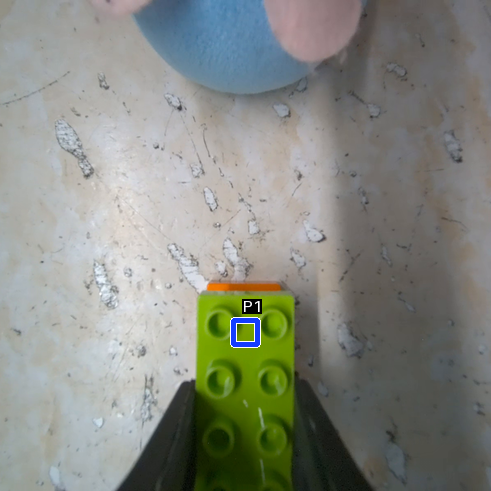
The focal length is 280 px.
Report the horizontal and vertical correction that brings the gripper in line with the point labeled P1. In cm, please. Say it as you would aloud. Zero centimetres to the right; three centimetres up
